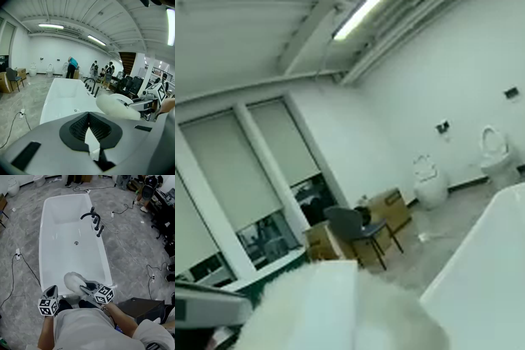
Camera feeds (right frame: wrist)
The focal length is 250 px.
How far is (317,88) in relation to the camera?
3.800m

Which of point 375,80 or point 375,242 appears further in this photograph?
point 375,80

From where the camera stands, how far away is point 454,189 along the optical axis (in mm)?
3835

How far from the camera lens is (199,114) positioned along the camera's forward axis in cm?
265.1

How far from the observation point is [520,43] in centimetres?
272.0

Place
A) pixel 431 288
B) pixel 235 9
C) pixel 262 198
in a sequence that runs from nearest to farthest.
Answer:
1. pixel 431 288
2. pixel 235 9
3. pixel 262 198

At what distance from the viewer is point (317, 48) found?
3.270 m

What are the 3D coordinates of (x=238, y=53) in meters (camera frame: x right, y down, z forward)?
(-1.182, -1.368, 2.609)

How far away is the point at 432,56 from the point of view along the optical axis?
11.409 feet

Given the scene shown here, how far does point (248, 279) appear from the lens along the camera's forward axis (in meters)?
2.101

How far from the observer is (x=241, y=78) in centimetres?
288.1

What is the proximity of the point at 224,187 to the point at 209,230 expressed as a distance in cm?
52.9

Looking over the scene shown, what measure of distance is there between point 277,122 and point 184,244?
194.1 centimetres

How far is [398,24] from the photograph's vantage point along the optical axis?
124.75 inches

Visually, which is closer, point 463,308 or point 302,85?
point 463,308

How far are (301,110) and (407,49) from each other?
1.781 m

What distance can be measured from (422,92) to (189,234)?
140.20 inches

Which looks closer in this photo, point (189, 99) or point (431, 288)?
point (431, 288)

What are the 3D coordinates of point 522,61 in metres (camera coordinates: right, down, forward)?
(2.060, -1.434, 2.775)

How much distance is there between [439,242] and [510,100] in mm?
2099

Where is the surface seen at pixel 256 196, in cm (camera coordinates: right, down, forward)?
(-108.7, 23.7, 287.5)

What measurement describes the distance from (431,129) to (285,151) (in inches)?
84.64

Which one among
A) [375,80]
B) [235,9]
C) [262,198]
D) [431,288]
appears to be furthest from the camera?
[375,80]
